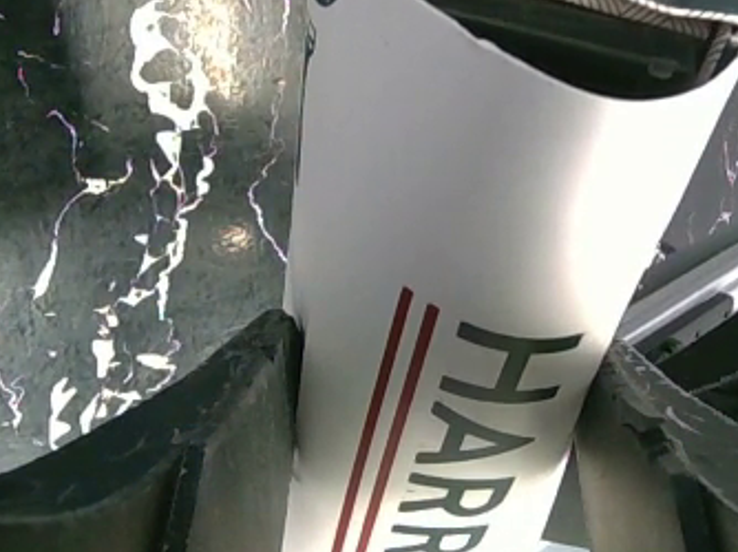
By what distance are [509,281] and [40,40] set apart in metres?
0.19

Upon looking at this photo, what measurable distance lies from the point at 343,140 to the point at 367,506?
0.215 feet

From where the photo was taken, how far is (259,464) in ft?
0.35

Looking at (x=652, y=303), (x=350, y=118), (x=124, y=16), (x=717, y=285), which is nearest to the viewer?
(x=350, y=118)

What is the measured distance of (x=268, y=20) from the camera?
294 mm

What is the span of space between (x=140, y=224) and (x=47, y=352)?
5.0 cm

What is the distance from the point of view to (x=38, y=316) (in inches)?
11.12

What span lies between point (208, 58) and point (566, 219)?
0.21 meters

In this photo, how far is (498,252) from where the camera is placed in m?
0.10

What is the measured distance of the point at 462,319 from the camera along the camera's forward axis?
0.11m

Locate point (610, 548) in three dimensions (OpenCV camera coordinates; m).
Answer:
(0.031, 0.035, 0.109)

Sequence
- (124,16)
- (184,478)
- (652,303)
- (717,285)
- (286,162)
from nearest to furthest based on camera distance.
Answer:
(184,478), (124,16), (286,162), (652,303), (717,285)

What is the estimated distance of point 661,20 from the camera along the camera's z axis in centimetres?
9.3

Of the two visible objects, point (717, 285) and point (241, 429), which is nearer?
point (241, 429)

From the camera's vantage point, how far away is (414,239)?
0.10 metres

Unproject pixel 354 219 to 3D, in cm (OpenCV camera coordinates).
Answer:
(-0.2, -0.7, 10.9)

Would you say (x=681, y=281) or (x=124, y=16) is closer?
(x=124, y=16)

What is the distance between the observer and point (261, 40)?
0.970ft

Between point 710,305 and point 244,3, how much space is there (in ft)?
1.42

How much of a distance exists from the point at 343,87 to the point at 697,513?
59mm

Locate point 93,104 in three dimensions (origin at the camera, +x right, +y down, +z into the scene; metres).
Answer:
(-0.083, -0.052, 0.267)

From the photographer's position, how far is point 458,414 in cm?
12.3

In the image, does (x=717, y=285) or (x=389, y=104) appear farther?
(x=717, y=285)
